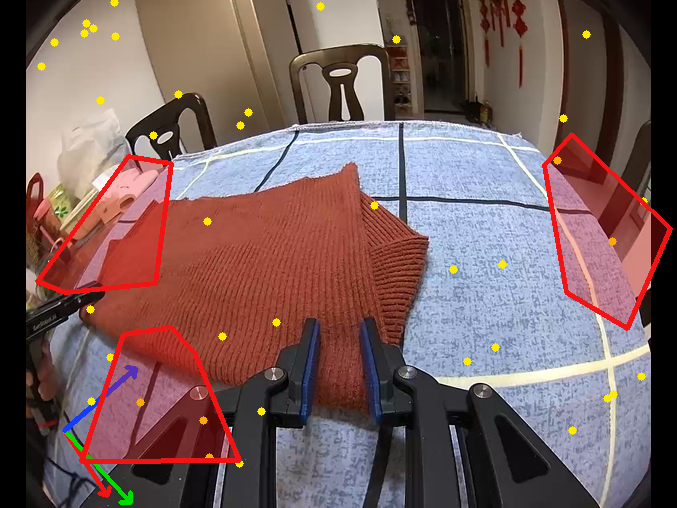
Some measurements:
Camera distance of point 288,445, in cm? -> 9.6 centimetres
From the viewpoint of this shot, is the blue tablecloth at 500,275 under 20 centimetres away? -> yes
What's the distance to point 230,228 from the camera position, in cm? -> 21.2 centimetres
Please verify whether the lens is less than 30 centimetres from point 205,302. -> yes
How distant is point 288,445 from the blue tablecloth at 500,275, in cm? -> 16.4 centimetres
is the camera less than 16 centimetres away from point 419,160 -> no
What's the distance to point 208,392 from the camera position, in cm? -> 6.3 centimetres
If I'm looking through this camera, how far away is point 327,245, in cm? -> 16.8 centimetres
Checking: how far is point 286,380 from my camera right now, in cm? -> 7.4 centimetres
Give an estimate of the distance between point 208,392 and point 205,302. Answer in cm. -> 10.1 centimetres
